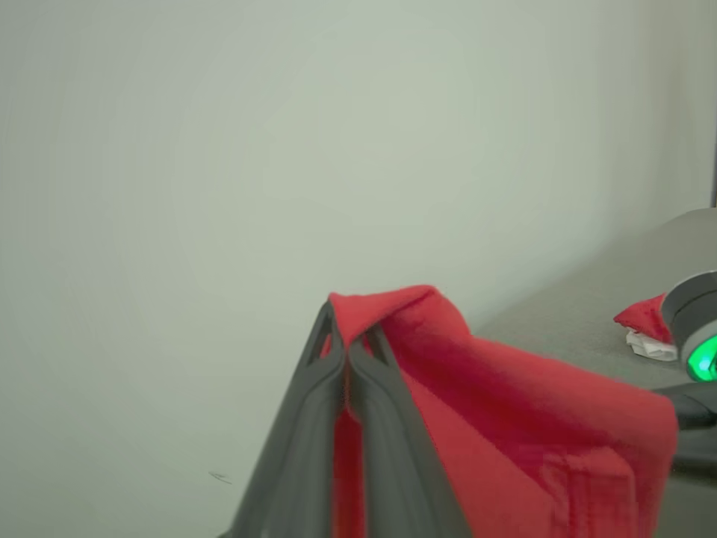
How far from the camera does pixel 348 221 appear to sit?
77.9 cm

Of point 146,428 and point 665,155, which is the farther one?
point 665,155

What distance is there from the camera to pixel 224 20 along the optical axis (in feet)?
2.01

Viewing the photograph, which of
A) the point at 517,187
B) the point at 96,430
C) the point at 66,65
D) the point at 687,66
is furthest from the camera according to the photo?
the point at 687,66

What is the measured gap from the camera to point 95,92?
1.783 feet

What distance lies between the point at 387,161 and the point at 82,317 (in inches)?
25.52

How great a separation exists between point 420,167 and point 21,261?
0.76 metres

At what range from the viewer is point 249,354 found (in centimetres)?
72.5

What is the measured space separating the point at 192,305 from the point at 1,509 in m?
0.47

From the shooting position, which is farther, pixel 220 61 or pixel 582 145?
pixel 582 145

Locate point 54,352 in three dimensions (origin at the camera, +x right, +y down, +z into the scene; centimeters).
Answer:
(-50.8, 13.9, 57.4)

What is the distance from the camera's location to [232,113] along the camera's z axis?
0.65 meters

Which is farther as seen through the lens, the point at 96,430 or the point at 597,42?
the point at 597,42

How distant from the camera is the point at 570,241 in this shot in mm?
1126

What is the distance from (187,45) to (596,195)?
1179 millimetres

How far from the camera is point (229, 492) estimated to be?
2.442 ft

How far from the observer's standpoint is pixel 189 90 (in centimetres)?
60.6

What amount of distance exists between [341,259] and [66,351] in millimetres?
526

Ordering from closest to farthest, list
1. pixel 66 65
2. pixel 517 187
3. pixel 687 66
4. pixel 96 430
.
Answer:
pixel 66 65, pixel 96 430, pixel 517 187, pixel 687 66

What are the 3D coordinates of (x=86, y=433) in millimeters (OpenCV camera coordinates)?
(-485, 292, 607)

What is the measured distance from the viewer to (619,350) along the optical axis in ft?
1.75

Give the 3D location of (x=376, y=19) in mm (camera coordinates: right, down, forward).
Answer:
(36, -499, 735)

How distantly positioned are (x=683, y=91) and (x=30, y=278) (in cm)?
195.7
